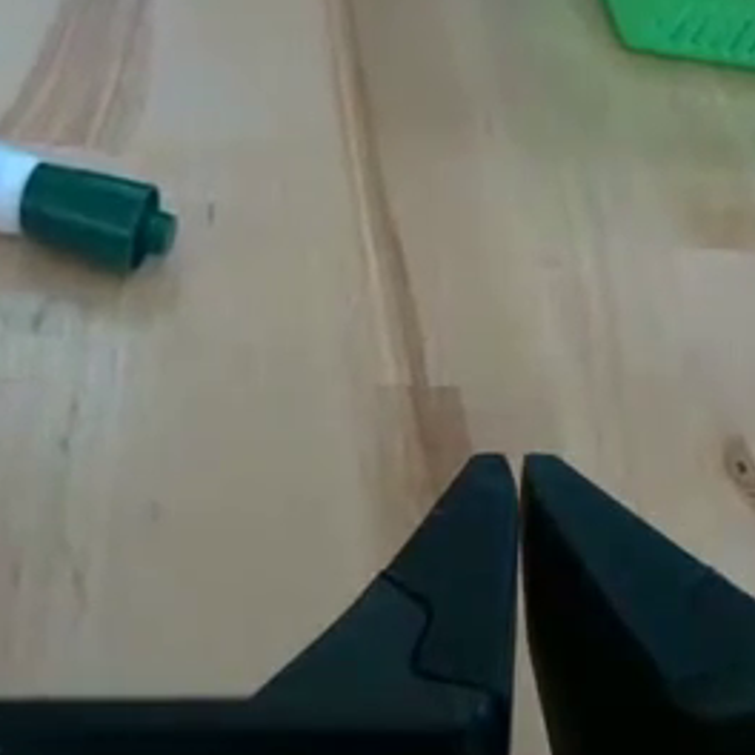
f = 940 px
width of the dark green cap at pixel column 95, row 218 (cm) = 1.7
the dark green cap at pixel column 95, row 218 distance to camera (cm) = 18.1
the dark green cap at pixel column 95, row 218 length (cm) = 2.9
